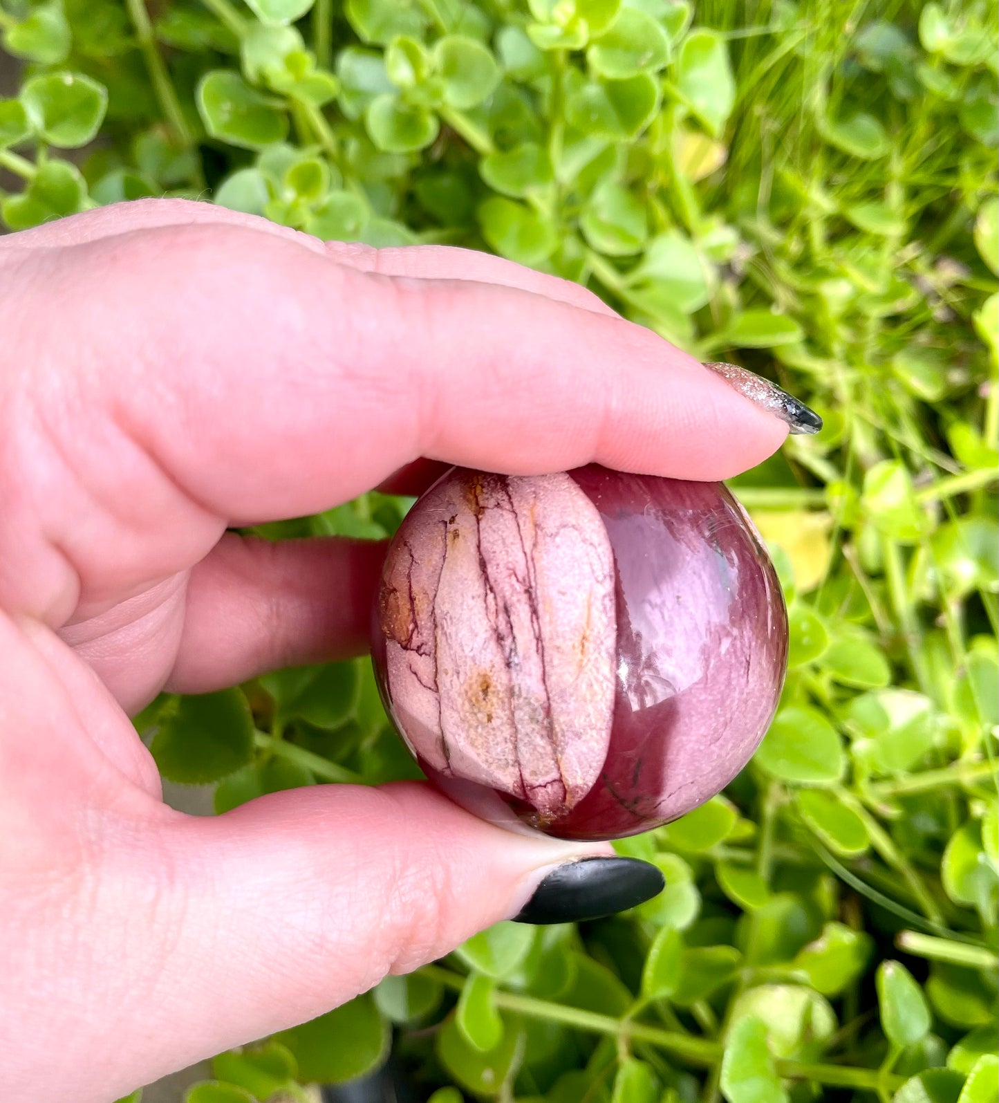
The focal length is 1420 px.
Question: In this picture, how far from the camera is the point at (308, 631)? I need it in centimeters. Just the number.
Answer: 18.8

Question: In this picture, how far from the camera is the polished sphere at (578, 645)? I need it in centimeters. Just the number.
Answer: 14.1

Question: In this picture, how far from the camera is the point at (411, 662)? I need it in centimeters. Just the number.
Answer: 14.7

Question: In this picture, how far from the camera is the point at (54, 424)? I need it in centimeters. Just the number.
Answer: 13.0

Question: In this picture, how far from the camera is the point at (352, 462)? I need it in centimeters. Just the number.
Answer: 14.2

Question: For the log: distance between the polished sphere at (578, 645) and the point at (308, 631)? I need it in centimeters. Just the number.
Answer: 5.8

